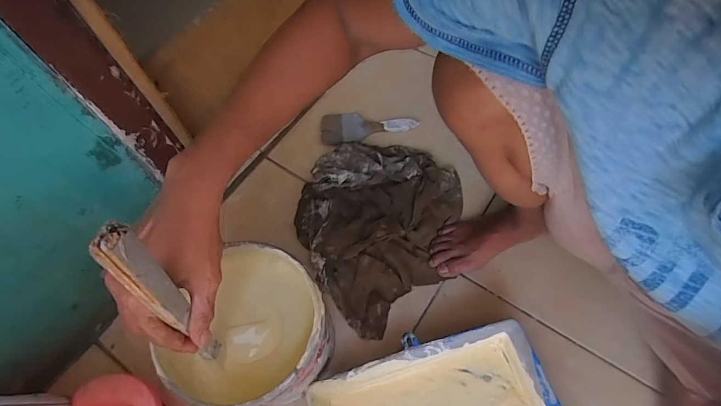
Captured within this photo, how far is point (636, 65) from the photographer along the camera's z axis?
18.9 cm

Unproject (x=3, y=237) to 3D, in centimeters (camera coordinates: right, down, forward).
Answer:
(-37.9, 3.7, 40.4)

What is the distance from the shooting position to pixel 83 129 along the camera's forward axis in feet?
1.38

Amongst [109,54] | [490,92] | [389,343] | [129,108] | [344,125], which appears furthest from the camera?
[344,125]

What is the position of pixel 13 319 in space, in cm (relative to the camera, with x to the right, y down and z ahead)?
(-41.7, 13.9, 45.7)

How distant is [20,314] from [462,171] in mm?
668

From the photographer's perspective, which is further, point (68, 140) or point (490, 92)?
point (68, 140)

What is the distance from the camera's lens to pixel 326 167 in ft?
2.07

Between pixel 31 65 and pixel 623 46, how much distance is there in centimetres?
46.5

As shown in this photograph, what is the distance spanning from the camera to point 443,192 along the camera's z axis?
0.65m

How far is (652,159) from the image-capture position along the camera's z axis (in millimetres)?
226

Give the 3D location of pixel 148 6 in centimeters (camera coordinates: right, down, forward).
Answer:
(-80.1, -74.1, 143.5)

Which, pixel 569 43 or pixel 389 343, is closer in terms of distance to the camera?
pixel 569 43

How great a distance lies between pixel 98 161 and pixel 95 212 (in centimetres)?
7.4

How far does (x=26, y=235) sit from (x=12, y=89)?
0.17 meters

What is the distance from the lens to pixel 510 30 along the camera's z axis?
8.82 inches

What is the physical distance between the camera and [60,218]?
446 millimetres

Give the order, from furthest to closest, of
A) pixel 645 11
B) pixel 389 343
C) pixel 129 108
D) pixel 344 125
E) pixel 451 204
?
1. pixel 344 125
2. pixel 451 204
3. pixel 389 343
4. pixel 129 108
5. pixel 645 11

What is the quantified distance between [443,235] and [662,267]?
0.37 meters

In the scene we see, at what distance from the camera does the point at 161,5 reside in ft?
4.74

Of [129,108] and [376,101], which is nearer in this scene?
[129,108]

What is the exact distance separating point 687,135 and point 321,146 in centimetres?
57.8

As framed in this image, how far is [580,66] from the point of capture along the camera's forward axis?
0.20 metres
